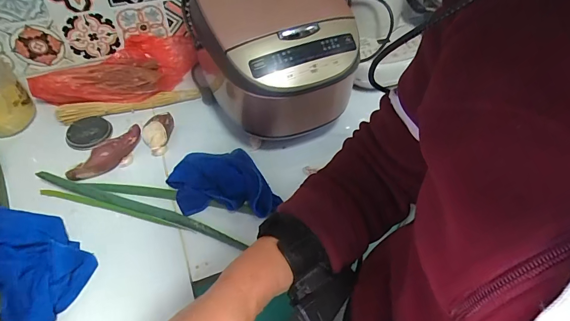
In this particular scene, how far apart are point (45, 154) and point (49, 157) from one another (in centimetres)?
1.1

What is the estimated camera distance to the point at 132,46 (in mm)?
755

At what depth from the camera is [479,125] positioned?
0.181m

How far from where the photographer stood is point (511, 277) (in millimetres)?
147

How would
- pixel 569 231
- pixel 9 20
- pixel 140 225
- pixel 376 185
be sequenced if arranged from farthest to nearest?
pixel 9 20, pixel 140 225, pixel 376 185, pixel 569 231

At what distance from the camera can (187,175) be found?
1.925ft

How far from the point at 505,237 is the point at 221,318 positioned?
7.45 inches

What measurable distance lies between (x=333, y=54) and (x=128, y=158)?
412mm

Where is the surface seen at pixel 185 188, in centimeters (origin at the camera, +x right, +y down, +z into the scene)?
(-16.5, 4.6, 58.5)

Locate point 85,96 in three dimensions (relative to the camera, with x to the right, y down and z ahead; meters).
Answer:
(-0.406, -0.130, 0.714)

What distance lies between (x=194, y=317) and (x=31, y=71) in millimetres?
743

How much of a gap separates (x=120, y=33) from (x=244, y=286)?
683 millimetres

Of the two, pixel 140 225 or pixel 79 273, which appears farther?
pixel 140 225

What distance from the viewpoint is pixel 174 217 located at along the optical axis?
1.901 feet

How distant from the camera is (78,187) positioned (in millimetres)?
596

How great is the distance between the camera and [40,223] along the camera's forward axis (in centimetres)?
53.0

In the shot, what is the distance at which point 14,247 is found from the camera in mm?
483

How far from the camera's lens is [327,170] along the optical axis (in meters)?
0.357

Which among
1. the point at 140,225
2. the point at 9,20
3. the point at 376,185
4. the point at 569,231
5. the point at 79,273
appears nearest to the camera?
the point at 569,231

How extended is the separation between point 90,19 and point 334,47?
498mm

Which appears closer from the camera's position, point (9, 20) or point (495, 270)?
point (495, 270)

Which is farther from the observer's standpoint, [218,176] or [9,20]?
[9,20]

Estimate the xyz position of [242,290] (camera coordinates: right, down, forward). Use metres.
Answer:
(-0.032, 0.098, 0.265)
